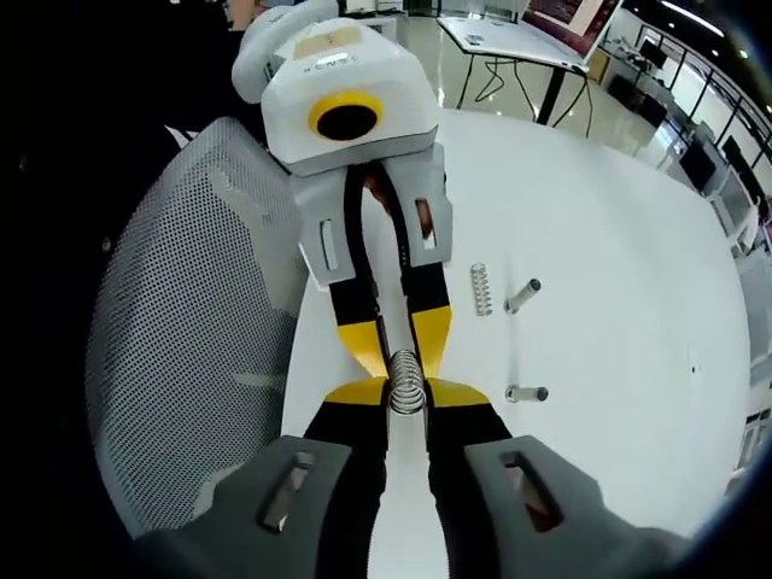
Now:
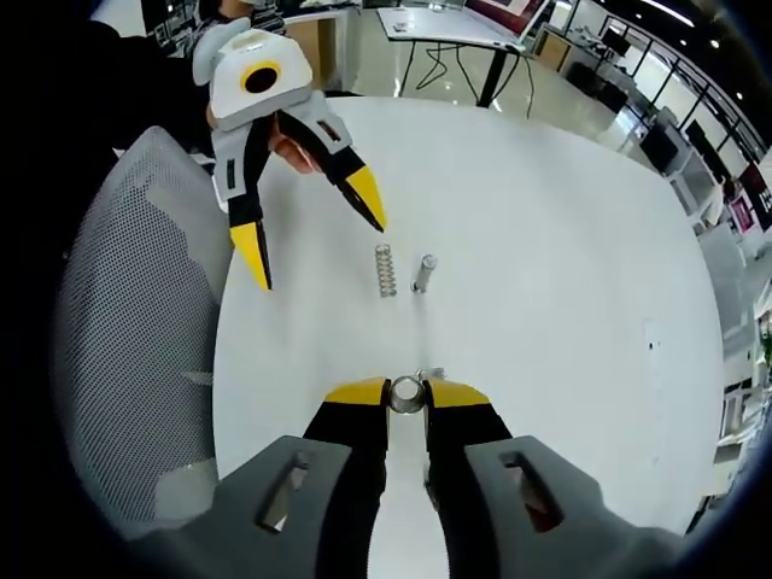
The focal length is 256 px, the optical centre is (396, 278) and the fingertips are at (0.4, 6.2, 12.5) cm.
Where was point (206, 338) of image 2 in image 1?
[279, 344]
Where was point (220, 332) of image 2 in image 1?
[298, 341]
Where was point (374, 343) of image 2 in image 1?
[470, 361]
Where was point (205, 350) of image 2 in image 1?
[277, 355]
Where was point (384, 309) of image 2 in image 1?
[479, 328]
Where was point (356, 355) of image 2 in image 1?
[451, 370]
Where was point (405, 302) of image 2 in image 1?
[500, 321]
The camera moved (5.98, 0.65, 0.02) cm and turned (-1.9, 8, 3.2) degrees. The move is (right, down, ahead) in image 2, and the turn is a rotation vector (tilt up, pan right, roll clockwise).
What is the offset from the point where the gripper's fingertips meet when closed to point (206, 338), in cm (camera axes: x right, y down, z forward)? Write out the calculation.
Match in image 1: (279, 344)
Lens distortion: too large to triangulate
Depth by eye ~ 22.6 cm
Right of the camera ~ -21.6 cm
Down from the camera ~ 6.8 cm
From the fingertips = (right, down, depth) - fingertips = (-21.6, 6.8, 22.6) - (0.4, 6.2, 12.5) = (-22.0, 0.6, 10.1) cm
Would closing now pinch that exact spot? no
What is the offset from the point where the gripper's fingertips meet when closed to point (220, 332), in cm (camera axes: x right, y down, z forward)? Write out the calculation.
Match in image 1: (298, 341)
Lens distortion: too large to triangulate
Depth by eye ~ 21.4 cm
Right of the camera ~ -18.2 cm
Down from the camera ~ 5.6 cm
From the fingertips = (right, down, depth) - fingertips = (-18.2, 5.6, 21.4) - (0.4, 6.2, 12.5) = (-18.6, -0.6, 8.9) cm
Would closing now pinch that exact spot? no
